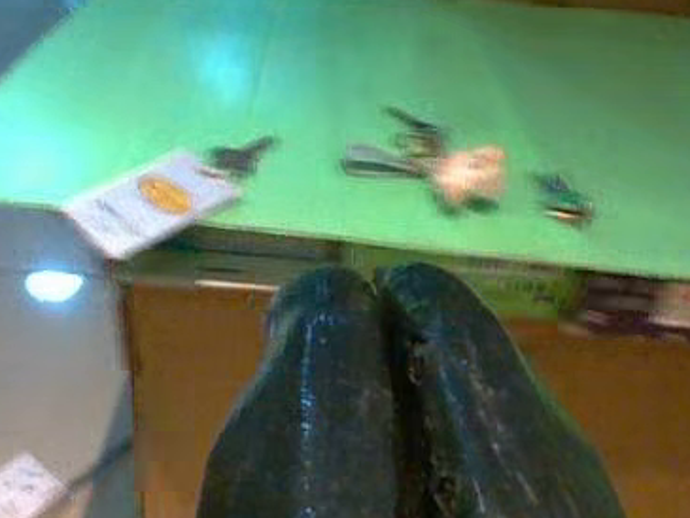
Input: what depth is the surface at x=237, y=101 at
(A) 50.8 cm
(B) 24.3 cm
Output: (A)
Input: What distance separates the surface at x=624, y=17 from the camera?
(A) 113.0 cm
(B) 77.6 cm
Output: (B)
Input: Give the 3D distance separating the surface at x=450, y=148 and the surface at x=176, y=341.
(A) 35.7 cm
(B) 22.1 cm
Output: (B)
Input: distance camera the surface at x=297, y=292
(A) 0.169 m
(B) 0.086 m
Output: (B)
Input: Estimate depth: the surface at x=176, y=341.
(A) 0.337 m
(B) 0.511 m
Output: (B)
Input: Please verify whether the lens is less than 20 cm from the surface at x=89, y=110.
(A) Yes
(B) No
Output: (B)
